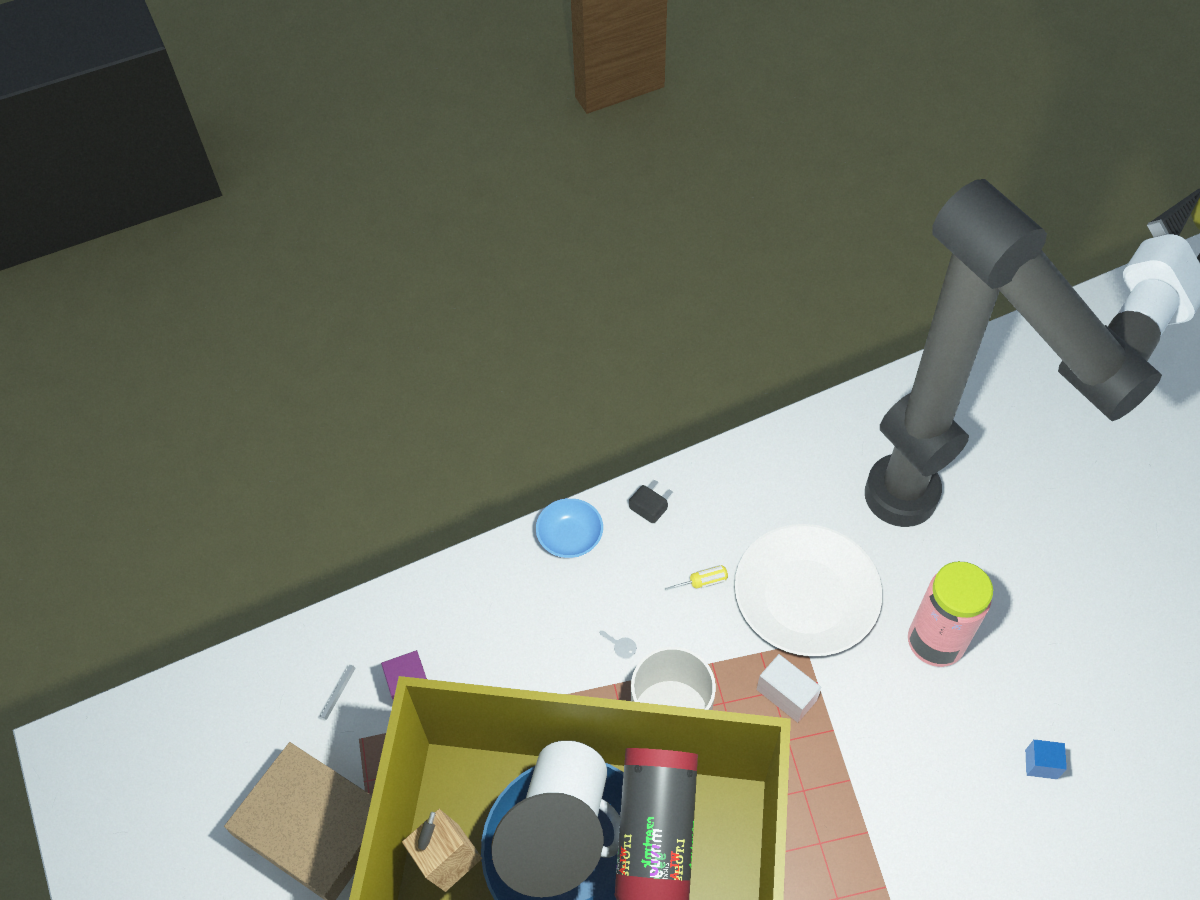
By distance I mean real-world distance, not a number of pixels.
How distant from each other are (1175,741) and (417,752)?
0.809 metres

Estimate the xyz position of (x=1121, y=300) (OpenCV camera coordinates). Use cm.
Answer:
(69.9, -20.0, 165.7)

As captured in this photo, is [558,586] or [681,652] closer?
[681,652]

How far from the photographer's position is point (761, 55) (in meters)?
2.969

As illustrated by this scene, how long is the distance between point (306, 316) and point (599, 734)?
155.2 cm

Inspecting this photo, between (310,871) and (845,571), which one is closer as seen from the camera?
(310,871)

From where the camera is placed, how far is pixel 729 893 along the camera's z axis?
125.1 cm

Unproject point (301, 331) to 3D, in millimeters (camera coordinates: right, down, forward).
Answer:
(-613, -243, 2541)

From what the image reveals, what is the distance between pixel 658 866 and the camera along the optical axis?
1.091 m

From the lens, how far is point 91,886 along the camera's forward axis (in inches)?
50.01

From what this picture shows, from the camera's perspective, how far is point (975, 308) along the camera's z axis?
1150 mm

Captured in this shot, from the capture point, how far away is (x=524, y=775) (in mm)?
1245

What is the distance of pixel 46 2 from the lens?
2.487 metres

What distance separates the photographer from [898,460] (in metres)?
1.408

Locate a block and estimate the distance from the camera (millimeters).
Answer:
(1045, 759), 1289 millimeters

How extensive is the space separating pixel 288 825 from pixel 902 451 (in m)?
0.766

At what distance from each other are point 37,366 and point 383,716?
1527mm

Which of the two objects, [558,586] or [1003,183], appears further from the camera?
[1003,183]
